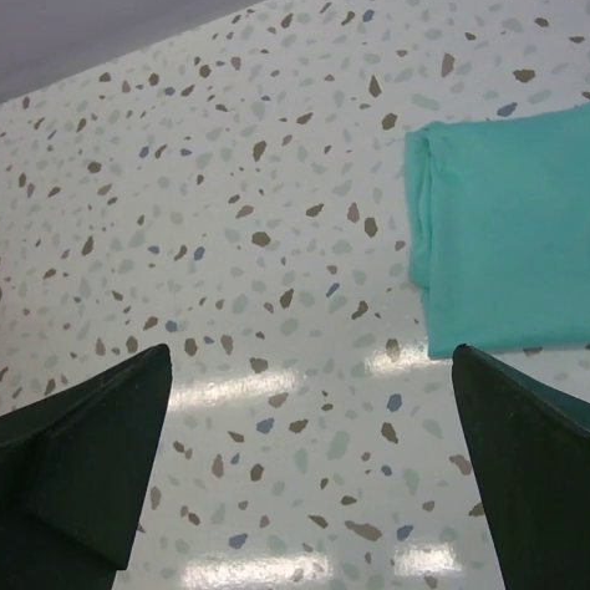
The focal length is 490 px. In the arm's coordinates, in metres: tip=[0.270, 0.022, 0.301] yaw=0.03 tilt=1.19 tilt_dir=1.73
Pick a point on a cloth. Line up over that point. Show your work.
Cloth: at (558, 222)
Going straight down, the gripper lands at: (419, 414)
Gap right in the picture ≈ 0.122 m
Gap up in the picture ≈ 0.146 m
Picture right, in the arm's axes = (cos(yaw), sin(yaw)) = (cos(0.03), sin(0.03)) = (1.000, 0.030)
Picture up, in the arm's axes = (-sin(yaw), cos(yaw)) = (-0.030, 1.000)
Move = gap right × picture right + gap up × picture up = 0.122 × (1.000, 0.030) + 0.146 × (-0.030, 1.000) = (0.118, 0.150) m
Goal = tip + move = (0.270, 0.022) + (0.118, 0.150) = (0.388, 0.172) m
Length of the move = √(0.118² + 0.150²) = 0.191 m
Lined up to begin with (within 0.02 m)? 0.191 ≥ 0.02, so no
